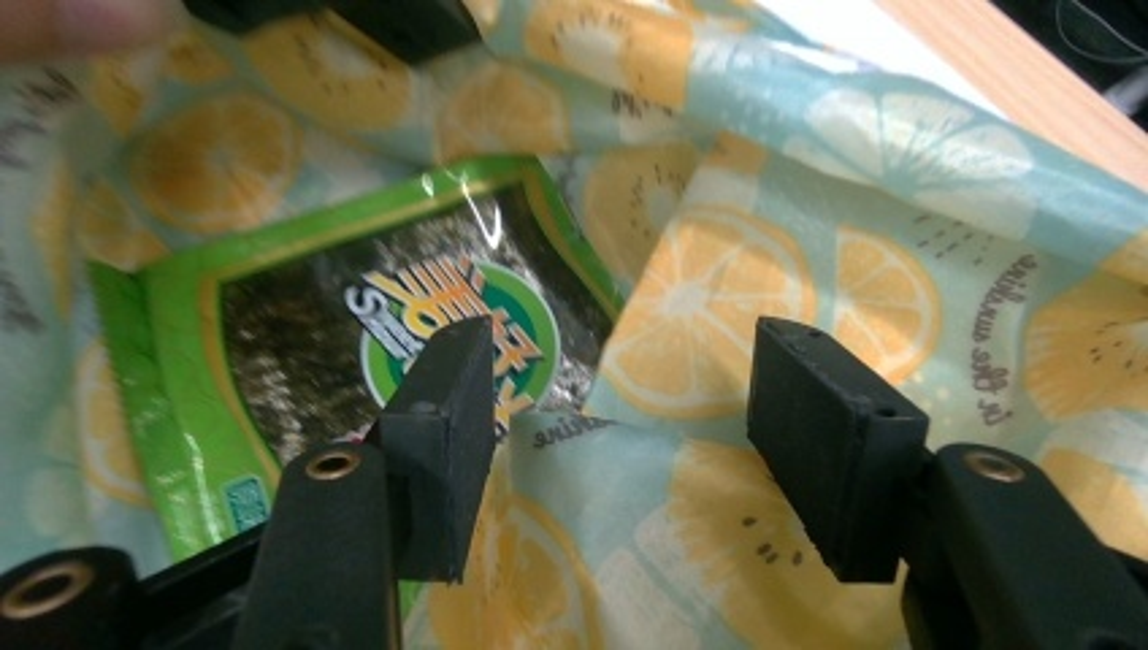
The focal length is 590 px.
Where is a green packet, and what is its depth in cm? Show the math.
Location: (269, 331)
Edge pixels: (126, 415), (584, 240)
Span in pixels = √((584 − 126)² + (415 − 240)²) = 490 px
True span ≈ 12.1 cm
Distance = focal length × true span / span in pixels = 590 × 12.1 / 490 = 14.6 cm
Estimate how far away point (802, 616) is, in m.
0.087
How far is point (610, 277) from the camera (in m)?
0.165
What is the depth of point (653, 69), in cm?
13.0
